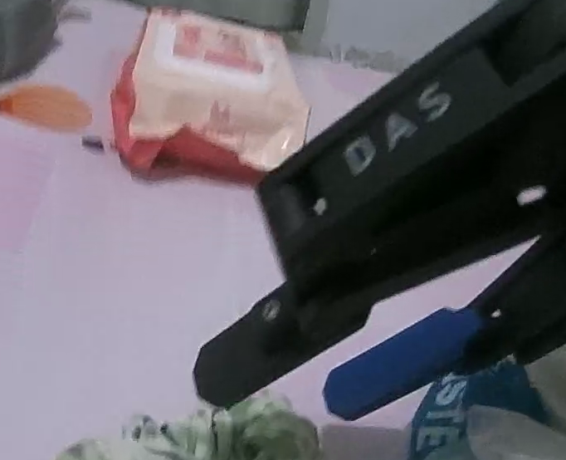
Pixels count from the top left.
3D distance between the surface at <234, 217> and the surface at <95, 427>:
6 inches
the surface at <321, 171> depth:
4 inches
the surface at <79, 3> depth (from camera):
22 inches
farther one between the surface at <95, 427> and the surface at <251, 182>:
The surface at <251, 182>
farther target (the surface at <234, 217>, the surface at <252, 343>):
The surface at <234, 217>
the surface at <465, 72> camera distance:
4 inches
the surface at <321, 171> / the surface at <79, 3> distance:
21 inches
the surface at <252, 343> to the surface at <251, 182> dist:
9 inches
